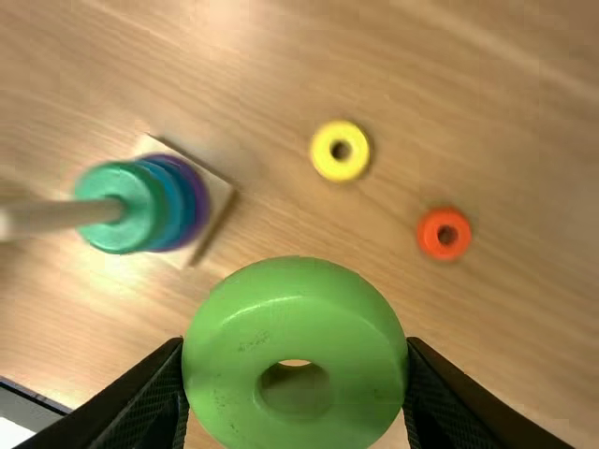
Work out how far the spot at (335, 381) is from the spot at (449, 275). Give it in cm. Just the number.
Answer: 27.6
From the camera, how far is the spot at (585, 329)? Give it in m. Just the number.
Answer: 0.324
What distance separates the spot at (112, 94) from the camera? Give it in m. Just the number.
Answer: 0.311
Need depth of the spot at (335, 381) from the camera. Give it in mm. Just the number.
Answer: 78
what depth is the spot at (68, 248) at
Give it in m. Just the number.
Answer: 0.325
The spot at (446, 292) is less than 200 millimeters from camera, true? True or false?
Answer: false
